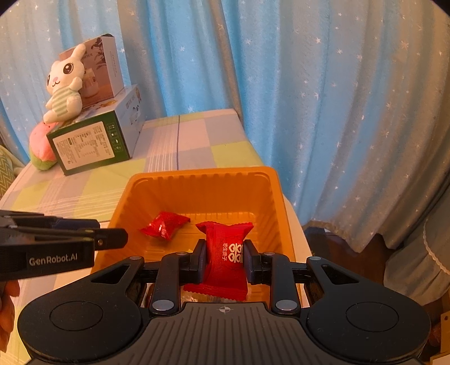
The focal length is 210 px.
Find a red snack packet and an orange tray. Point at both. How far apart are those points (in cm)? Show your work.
Red snack packet: pixel (164, 225), depth: about 27.0 cm
Orange tray: pixel (197, 173), depth: about 29.1 cm
Offset in the image plane: about 8.2 cm
Depth offset = 29.1 - 27.0 = 2.1 cm
Straight-line distance = sqrt(offset in the image plane^2 + depth offset^2) = sqrt(8.2^2 + 2.1^2) = 8.5 cm
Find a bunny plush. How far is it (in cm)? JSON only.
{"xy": [65, 81], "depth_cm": 32.3}
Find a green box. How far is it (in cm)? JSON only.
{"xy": [93, 143], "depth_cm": 40.0}
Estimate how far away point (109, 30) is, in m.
0.490
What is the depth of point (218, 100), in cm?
65.8
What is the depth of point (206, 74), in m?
0.621
